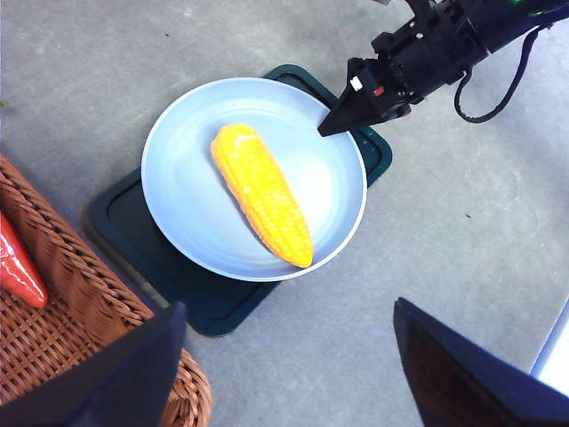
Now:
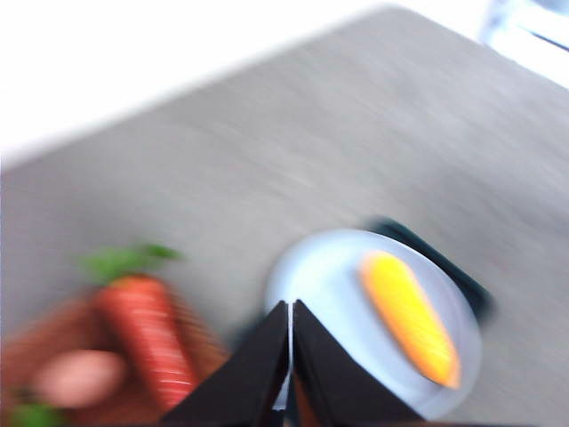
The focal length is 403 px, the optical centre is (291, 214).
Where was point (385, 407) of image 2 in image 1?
on the gripper
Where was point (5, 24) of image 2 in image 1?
out of view
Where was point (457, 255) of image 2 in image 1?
hidden
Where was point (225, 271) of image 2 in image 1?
[91, 127]
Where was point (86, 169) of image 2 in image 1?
out of view
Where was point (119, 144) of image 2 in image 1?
out of view
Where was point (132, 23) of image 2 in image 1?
out of view
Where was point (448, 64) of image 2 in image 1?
out of view
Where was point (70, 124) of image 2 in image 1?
out of view
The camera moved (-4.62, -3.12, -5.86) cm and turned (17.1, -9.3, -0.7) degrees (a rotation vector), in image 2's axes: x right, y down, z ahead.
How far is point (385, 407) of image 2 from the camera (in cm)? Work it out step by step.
Same point in image 1: it moves with the camera, so can't triangulate
Depth ≈ 6.9 cm
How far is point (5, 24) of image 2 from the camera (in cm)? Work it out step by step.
Same point in image 1: out of view, so can't triangulate
Depth ≈ 47.5 cm
